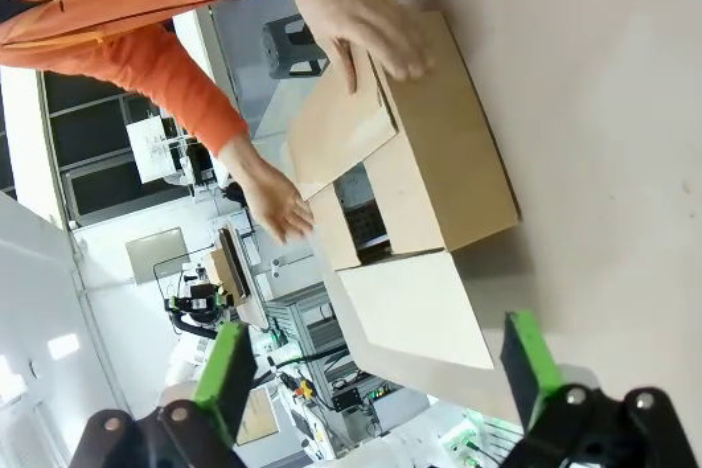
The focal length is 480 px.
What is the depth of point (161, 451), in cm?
9.3
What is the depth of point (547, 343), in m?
0.50
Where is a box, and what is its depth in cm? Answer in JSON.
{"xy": [401, 176], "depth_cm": 46.7}
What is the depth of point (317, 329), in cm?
293.0
